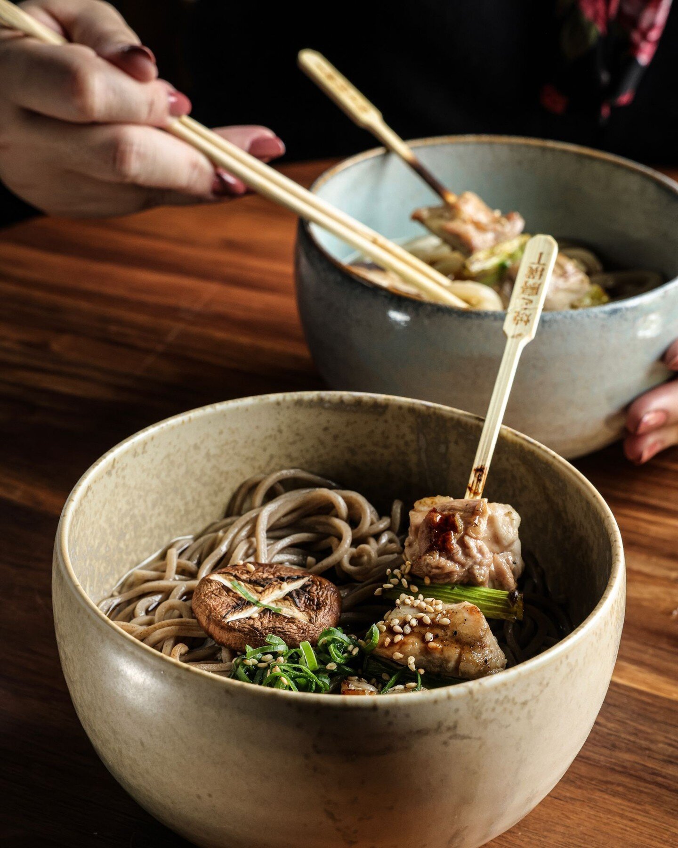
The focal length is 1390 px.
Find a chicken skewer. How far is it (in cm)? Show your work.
Pixel: (466, 526)
Edge pixels: (429, 669), (544, 238)
Size in pixels = √((544 - 429)² + (669 - 238)²) = 446 px
Real size ≈ 12.7 cm
Depth = focal length · real size / size in pixels = 1390 · 12.7 / 446 = 39.6 cm
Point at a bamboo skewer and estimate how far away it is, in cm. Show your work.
Pixel: (515, 344)
Edge pixels: (472, 497), (546, 237)
Size in pixels = √((546 - 472)² + (497 - 237)²) = 270 px
Real size ≈ 8.4 cm
Depth = focal length · real size / size in pixels = 1390 · 8.4 / 270 = 43.2 cm
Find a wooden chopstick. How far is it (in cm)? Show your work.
Pixel: (309, 207)
Edge pixels: (173, 121), (466, 307)
Size in pixels = √((466 - 173)² + (307 - 121)²) = 347 px
Real size ≈ 12.8 cm
Depth = focal length · real size / size in pixels = 1390 · 12.8 / 347 = 51.3 cm
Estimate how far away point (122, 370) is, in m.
0.574
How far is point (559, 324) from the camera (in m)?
0.458
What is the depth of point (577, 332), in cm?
46.1
